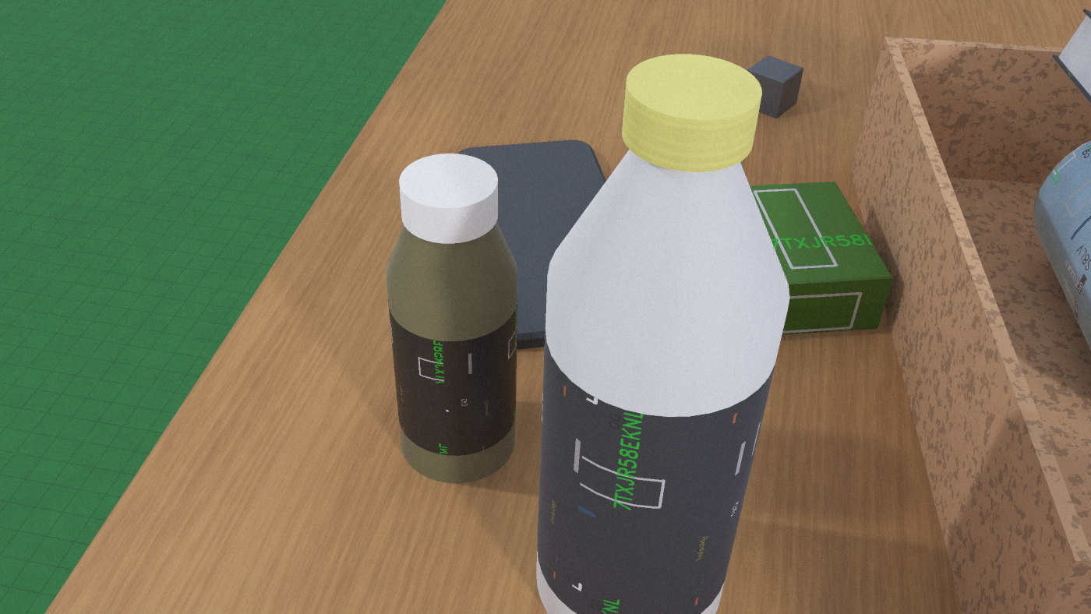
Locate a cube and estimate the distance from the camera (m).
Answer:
(777,85), 0.573 m

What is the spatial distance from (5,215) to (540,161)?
5.597 feet

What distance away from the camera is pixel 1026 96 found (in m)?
0.506

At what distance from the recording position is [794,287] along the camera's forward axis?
42.9 cm

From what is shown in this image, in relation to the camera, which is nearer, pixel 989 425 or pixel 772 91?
pixel 989 425

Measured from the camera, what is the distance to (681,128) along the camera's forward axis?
224 mm

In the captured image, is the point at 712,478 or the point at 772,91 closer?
the point at 712,478

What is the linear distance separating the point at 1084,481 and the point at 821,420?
95 mm

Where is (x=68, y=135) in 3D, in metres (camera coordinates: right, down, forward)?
(-0.968, -0.347, 2.133)

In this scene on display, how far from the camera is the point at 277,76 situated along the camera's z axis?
7.695ft

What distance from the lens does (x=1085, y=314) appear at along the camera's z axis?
409 millimetres

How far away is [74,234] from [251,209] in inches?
12.19

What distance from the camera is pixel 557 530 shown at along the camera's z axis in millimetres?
308

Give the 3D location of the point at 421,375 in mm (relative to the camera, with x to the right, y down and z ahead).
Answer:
(-41, 23, 347)

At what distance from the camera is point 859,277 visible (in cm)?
43.1

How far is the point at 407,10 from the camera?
2622 mm

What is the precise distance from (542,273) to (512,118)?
0.484 ft

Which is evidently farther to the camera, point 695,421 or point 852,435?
point 852,435
